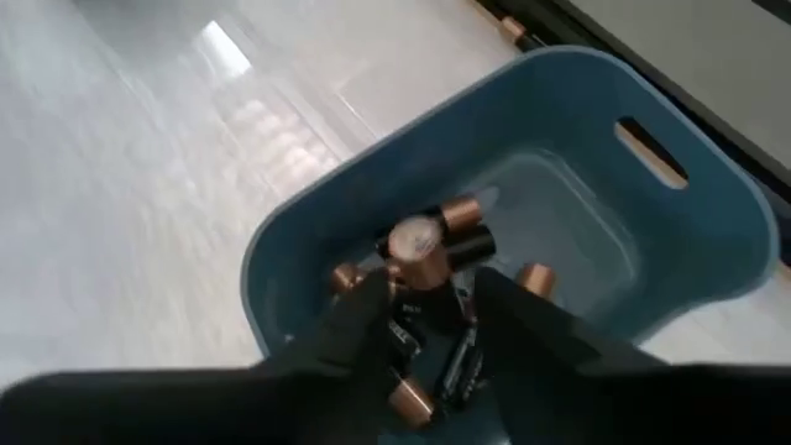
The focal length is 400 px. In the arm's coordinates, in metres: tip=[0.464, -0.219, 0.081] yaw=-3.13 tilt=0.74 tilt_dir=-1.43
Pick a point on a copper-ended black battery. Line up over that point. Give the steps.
Copper-ended black battery: at (420, 249)
Going straight down, the gripper lands at: (435, 319)
Error right in the picture ≈ -0.005 m
Error up in the picture ≈ 0.023 m
Picture right, in the arm's axes = (cos(yaw), sin(yaw)) = (cos(-3.13), sin(-3.13)) = (-1.000, -0.012)
Picture up, in the arm's axes = (-sin(yaw), cos(yaw)) = (0.012, -1.000)
Move = error right × picture right + error up × picture up = -0.005 × (-1.000, -0.012) + 0.023 × (0.012, -1.000) = (0.005, -0.023) m
New position = tip + move = (0.464, -0.219) + (0.005, -0.023) = (0.469, -0.242) m
Distance to move = √(0.005² + (-0.023)²) = 0.024 m
Lined up before the move (within 0.02 m)? 0.024 ≥ 0.02, so no
